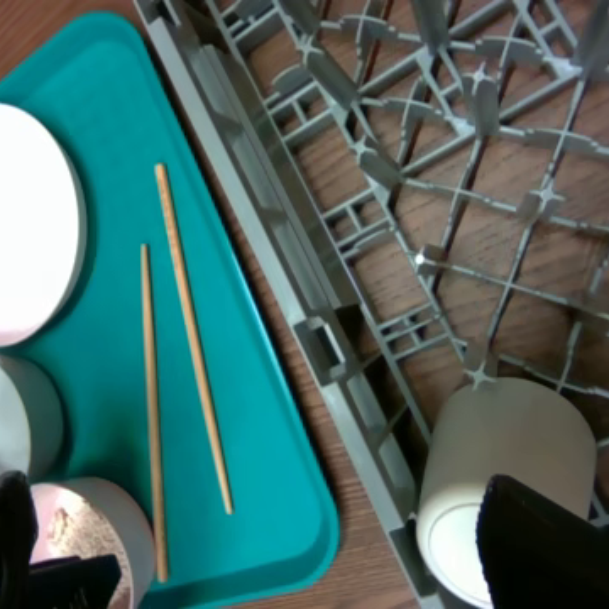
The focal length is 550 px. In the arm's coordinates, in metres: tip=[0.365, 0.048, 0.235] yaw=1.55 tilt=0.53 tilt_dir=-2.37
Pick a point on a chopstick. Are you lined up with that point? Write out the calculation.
Chopstick: pixel (163, 175)
Spot straight below the gripper: (413, 339)
Offset right in the picture ≈ -0.168 m
Offset up in the picture ≈ 0.101 m
Picture right, in the arm's axes = (cos(yaw), sin(yaw)) = (cos(1.55), sin(1.55)) = (0.021, 1.000)
Picture up, in the arm's axes = (-sin(yaw), cos(yaw)) = (-1.000, 0.021)
Move = offset right × picture right + offset up × picture up = -0.168 × (0.021, 1.000) + 0.101 × (-1.000, 0.021) = (-0.105, -0.166) m
Target = tip + move = (0.365, 0.048) + (-0.105, -0.166) = (0.260, -0.118) m
Distance to move = √((-0.105)² + (-0.166)²) = 0.196 m
Lined up (within 0.02 m)? 0.196 ≥ 0.02, so no
